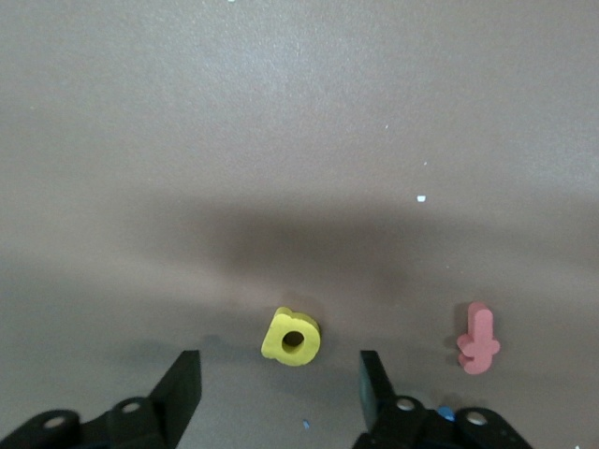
point (368, 57) depth value ... 14.5 cm.
point (443, 44) depth value ... 14.4 cm.
nearer item, point (157, 365) vs point (180, 19) ... Point (180, 19).
point (414, 389) depth value ... 18.0 cm.
